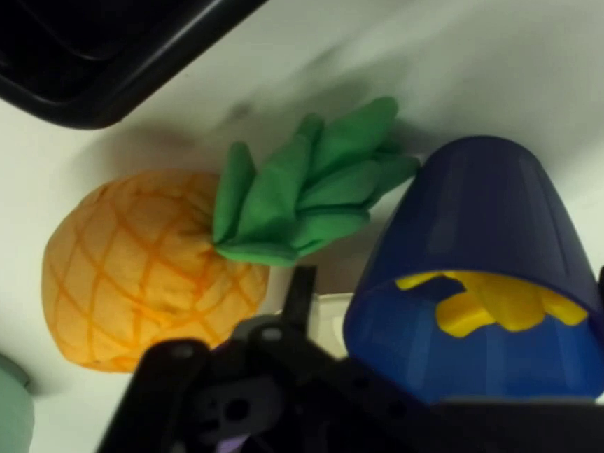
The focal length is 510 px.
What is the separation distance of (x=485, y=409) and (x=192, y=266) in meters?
0.128

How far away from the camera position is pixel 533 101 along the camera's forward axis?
0.555 ft

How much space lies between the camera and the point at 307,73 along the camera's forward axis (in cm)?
18.8

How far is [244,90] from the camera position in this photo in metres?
0.202

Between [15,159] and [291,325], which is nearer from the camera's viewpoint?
[291,325]

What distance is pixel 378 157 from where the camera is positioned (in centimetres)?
18.5

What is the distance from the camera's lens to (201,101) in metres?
0.212

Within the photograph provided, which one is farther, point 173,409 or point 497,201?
point 497,201

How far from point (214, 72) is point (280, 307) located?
0.466 feet

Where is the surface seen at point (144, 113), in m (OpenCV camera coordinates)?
(-0.066, -0.048, 0.225)

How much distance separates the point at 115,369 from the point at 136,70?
11.9cm

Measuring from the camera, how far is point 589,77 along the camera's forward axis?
15.8 cm

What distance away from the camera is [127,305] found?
7.75 inches

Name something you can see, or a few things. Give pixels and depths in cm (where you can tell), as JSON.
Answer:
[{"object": "cup", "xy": [484, 211], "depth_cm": 14.0}, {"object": "plate", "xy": [329, 319]}]

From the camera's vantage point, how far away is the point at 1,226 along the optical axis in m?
0.323

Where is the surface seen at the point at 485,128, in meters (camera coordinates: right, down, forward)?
(0.067, -0.036, 0.181)

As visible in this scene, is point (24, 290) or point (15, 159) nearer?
point (15, 159)

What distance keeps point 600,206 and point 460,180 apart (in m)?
0.075
